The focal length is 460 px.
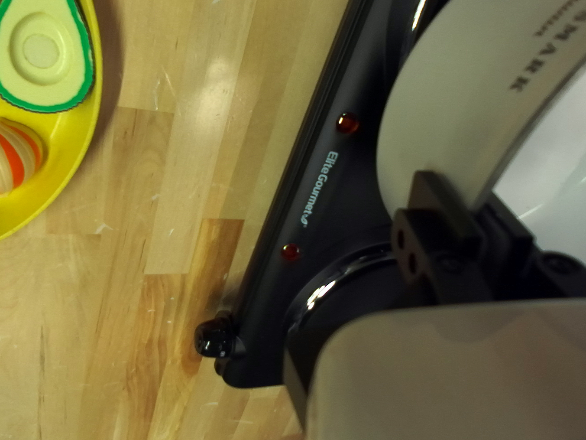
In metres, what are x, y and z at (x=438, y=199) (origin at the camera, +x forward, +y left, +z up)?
(0.137, -0.042, 0.006)

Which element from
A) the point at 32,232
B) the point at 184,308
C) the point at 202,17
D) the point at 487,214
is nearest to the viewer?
the point at 487,214

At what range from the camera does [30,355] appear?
0.351 metres

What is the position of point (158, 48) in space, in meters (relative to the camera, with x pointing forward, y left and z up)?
(0.258, 0.077, 0.099)

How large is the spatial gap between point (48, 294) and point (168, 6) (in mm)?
218

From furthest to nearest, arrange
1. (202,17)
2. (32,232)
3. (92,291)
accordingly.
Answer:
(92,291) > (32,232) > (202,17)

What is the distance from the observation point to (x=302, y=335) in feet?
0.333

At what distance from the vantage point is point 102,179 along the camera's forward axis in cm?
29.0

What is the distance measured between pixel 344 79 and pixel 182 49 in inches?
3.77

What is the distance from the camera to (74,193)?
0.945ft

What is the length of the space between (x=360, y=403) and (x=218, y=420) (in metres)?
0.496

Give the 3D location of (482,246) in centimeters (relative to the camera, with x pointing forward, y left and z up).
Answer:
(11.9, -4.7, -0.6)

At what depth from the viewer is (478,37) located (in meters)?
0.146

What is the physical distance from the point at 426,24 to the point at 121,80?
0.170m

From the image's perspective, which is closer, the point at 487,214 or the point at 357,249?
the point at 487,214

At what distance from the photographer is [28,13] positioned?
0.669 ft

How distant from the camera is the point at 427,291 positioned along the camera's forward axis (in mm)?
113

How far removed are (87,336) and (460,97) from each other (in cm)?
33.6

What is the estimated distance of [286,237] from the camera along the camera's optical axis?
306 millimetres

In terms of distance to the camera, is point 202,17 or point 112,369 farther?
point 112,369

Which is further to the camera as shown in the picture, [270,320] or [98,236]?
[270,320]

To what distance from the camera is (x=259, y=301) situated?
33.3 centimetres
